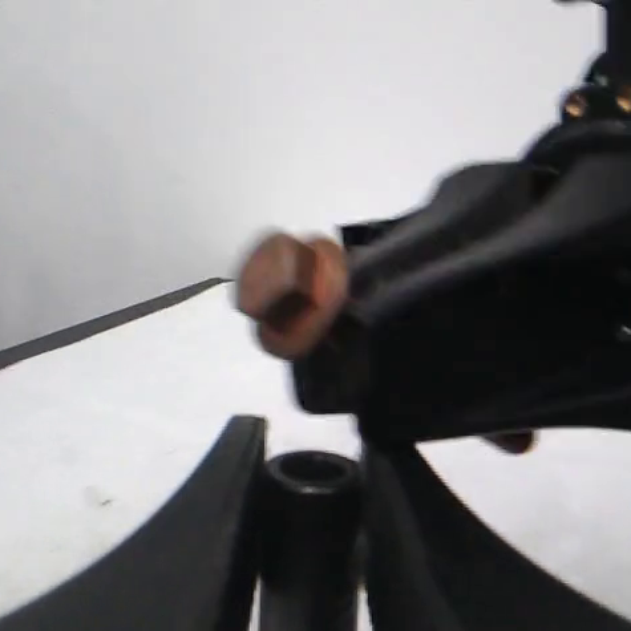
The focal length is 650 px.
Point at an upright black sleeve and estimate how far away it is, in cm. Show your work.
Location: (308, 524)
Edges: (261, 543), (360, 543)
Span in the image = 360 - 261 = 99 px
Real span ≈ 1.6 cm
Distance from the camera = focal length · real span / span in the image = 650 · 1.6 / 99 = 10.5 cm
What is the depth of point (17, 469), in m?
0.430
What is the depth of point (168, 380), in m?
0.552
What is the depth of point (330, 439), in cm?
46.6
